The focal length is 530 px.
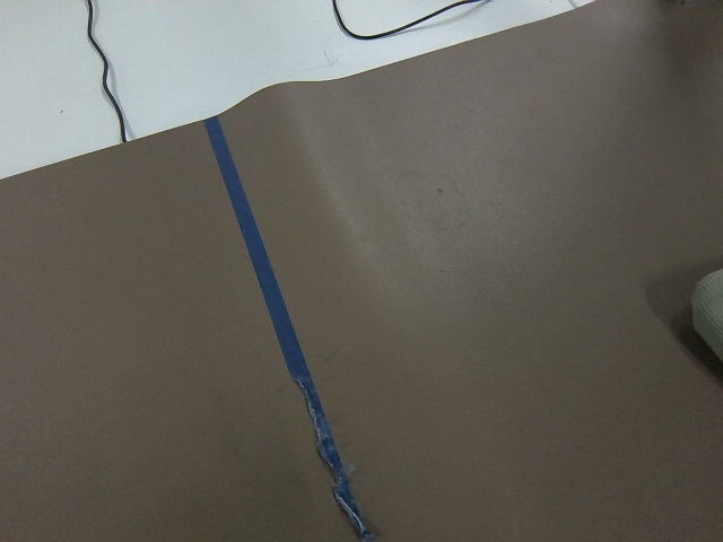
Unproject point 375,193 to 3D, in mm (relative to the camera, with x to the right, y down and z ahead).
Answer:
(9, -51, 334)

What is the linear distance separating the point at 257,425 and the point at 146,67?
42.5cm

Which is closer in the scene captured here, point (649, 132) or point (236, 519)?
point (236, 519)

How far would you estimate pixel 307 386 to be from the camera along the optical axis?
0.278 metres

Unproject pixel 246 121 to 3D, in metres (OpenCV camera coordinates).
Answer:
(-0.079, -0.105, 0.362)

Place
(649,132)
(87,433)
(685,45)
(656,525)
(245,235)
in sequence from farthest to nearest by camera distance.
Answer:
1. (685,45)
2. (649,132)
3. (245,235)
4. (87,433)
5. (656,525)

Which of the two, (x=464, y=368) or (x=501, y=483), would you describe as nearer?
(x=501, y=483)

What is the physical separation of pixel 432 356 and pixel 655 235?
15.8 centimetres

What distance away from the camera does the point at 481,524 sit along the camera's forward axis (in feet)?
0.810

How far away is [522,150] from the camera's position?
34.9 centimetres

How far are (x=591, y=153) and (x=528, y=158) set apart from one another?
0.042 meters

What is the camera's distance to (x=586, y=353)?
28.3 cm

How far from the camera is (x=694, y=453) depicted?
25.9cm

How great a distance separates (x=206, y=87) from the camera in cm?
52.0

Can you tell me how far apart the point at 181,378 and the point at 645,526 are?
241 millimetres

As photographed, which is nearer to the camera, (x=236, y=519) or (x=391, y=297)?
(x=236, y=519)

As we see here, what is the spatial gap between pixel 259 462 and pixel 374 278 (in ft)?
0.385

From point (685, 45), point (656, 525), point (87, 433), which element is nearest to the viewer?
point (656, 525)

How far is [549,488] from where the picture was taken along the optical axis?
25.3 centimetres

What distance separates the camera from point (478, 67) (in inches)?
15.14

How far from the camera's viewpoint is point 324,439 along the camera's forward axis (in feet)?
0.872

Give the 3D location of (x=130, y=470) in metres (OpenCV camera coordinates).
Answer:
(-0.115, 0.098, 0.261)

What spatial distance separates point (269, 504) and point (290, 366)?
0.068m
